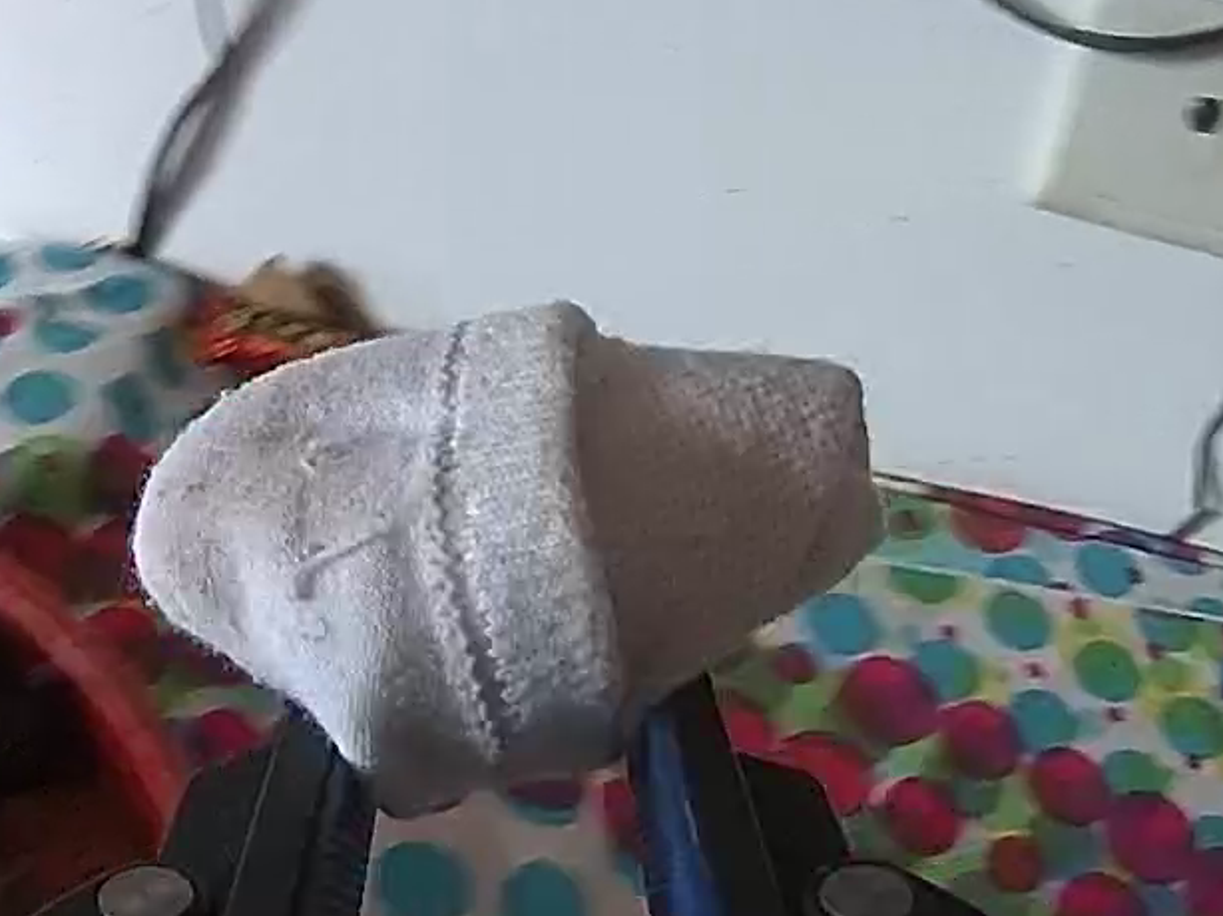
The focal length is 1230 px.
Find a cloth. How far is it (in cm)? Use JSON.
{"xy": [490, 532], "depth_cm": 10.0}
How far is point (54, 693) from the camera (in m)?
0.291
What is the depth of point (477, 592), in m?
0.099
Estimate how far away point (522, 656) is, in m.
0.098
